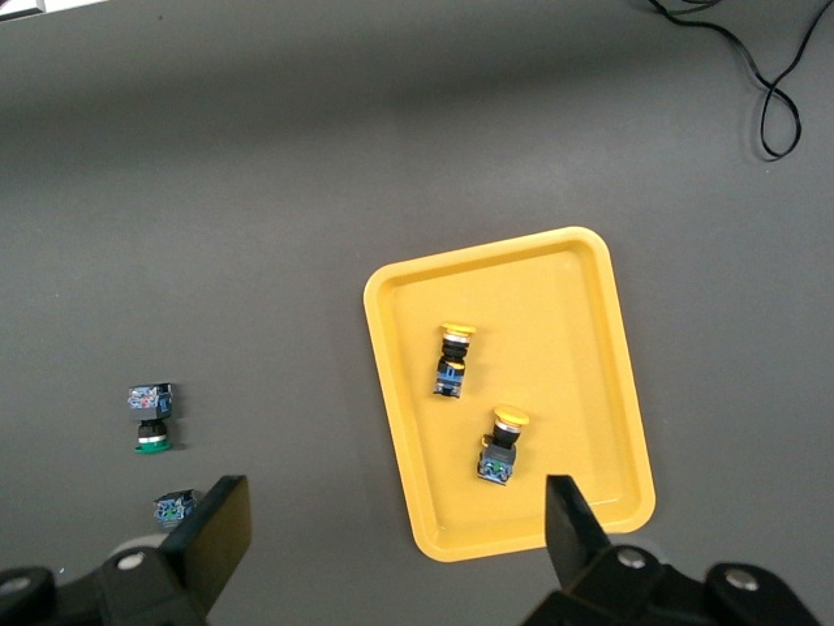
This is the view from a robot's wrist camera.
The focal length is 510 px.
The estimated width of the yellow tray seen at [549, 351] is 263 millimetres.
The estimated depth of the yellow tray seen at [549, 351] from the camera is 565 millimetres.
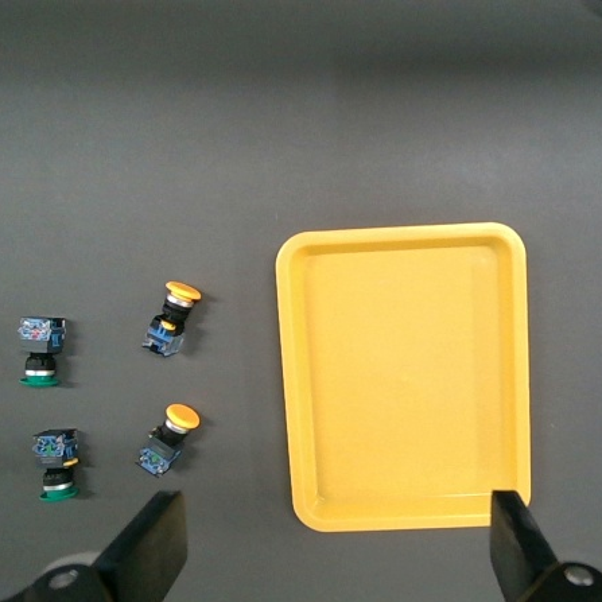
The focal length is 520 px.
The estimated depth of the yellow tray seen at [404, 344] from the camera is 591 millimetres.
